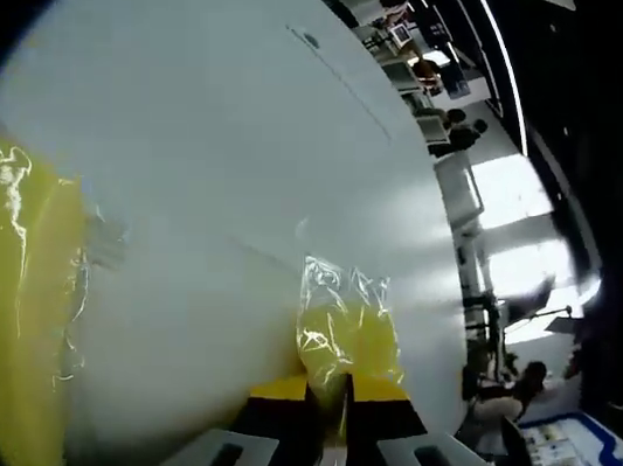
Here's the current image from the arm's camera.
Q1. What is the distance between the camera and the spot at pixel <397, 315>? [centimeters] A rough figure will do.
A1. 24 centimeters

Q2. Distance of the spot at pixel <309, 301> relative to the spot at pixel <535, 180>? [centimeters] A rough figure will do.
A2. 498 centimeters

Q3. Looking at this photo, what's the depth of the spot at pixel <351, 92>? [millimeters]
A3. 331 millimeters

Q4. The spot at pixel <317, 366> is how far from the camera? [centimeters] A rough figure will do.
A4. 10 centimeters

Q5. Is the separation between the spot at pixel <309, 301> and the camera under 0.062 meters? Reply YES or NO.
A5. NO

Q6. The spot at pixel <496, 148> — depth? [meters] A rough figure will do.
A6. 3.67 meters

